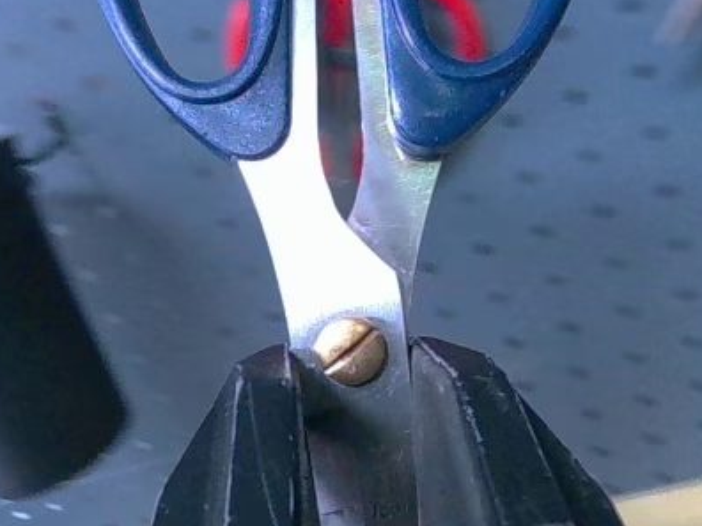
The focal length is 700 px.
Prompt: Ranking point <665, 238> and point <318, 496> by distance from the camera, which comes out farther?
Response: point <665, 238>

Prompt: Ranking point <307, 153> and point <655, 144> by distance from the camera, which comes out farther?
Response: point <655, 144>

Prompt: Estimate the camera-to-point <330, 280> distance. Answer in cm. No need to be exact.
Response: 10

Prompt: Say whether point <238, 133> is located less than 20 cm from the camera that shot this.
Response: yep

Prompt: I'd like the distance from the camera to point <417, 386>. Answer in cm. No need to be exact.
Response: 10

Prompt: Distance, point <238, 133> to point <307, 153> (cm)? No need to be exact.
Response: 1

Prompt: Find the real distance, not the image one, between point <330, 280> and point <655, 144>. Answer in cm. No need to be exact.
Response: 21

